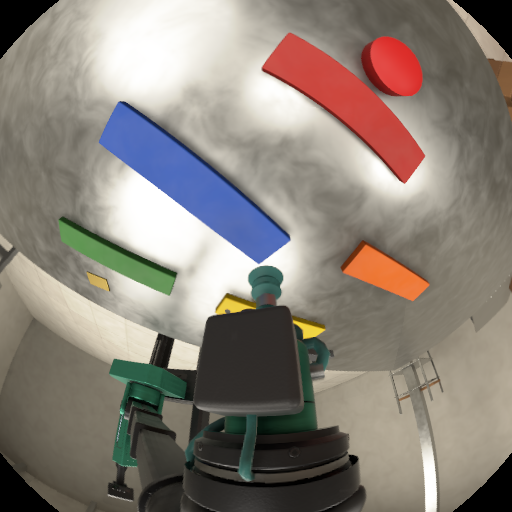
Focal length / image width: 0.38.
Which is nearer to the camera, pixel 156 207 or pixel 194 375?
pixel 156 207

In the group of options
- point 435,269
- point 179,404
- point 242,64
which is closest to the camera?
point 242,64

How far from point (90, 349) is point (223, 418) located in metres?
5.767

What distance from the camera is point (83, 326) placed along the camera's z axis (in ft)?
7.875

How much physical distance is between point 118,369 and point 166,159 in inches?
36.86

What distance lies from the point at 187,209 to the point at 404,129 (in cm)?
28.4

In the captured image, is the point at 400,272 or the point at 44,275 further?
the point at 44,275

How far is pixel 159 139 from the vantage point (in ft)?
0.544

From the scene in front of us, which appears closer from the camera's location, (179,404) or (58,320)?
(58,320)

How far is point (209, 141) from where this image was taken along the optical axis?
18.4 centimetres

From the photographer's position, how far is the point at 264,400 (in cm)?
4.1

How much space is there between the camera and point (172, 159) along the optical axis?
18.2 centimetres

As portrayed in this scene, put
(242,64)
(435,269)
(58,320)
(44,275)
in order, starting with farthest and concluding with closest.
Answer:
(58,320) → (44,275) → (435,269) → (242,64)

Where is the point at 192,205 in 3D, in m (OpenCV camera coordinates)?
(-0.075, -0.060, 0.218)

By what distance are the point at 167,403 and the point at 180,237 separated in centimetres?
610.6

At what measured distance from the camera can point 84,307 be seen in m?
1.963

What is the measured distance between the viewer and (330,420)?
3.554 meters

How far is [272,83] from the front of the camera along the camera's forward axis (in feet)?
0.470

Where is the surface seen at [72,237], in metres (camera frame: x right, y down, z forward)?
(-0.332, -0.033, 0.240)

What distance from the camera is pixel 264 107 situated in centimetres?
16.1

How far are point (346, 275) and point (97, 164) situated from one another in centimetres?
42.5

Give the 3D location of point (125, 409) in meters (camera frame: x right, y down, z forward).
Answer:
(-0.545, 0.641, 0.498)

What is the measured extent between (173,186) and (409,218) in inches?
13.34
